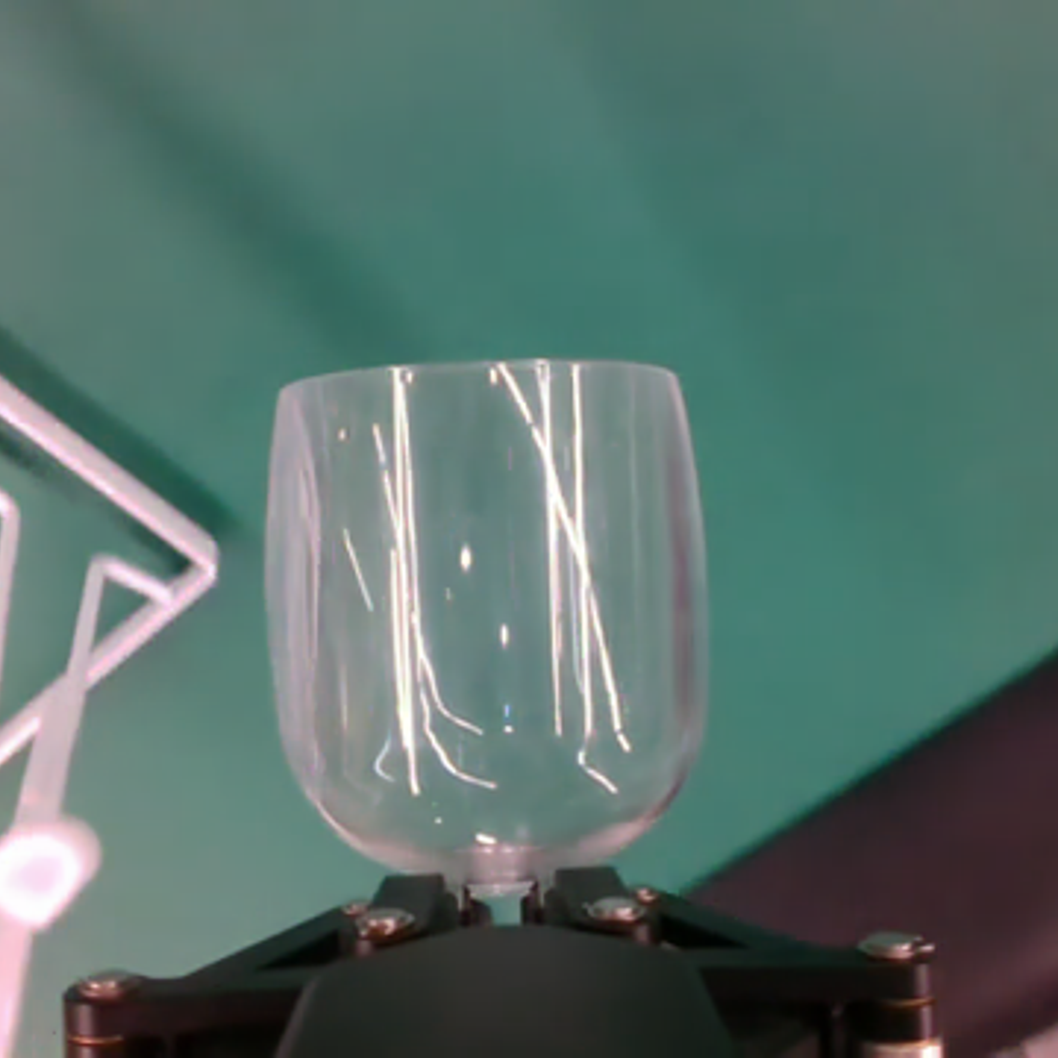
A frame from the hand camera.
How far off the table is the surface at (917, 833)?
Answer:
Approx. 0.016 m
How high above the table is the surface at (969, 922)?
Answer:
Approx. 0.033 m
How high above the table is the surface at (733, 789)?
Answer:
Approx. 0.000 m
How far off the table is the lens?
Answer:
Approx. 0.358 m
